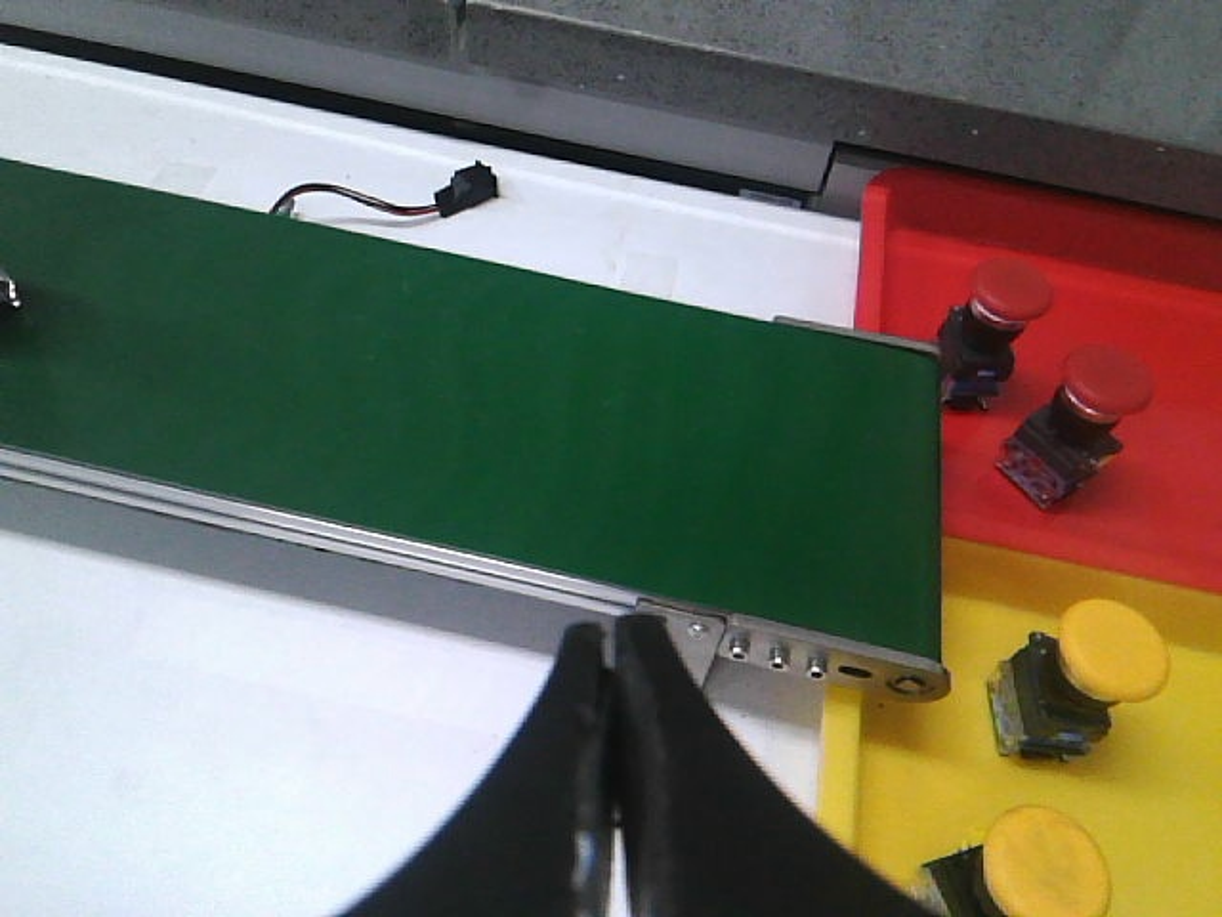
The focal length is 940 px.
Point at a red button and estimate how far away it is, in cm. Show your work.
Pixel: (1110, 381)
Edges: (1064, 381), (1152, 381)
Apparent size = 1152 - 1064 = 88 px
True size ~ 3.7 cm
Distance = focal length * true size / apparent size = 940 * 3.7 / 88 = 39.5 cm
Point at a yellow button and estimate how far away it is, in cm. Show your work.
Pixel: (1045, 870)
Edges: (984, 861), (1102, 861)
Apparent size = 1102 - 984 = 118 px
True size ~ 3.6 cm
Distance = focal length * true size / apparent size = 940 * 3.6 / 118 = 28.7 cm
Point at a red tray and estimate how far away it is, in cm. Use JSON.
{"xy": [1135, 276], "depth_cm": 56.1}
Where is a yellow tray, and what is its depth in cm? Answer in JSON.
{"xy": [913, 782], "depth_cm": 37.6}
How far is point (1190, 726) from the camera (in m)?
0.398
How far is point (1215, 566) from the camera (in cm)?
40.8
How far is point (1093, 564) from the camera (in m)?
0.405
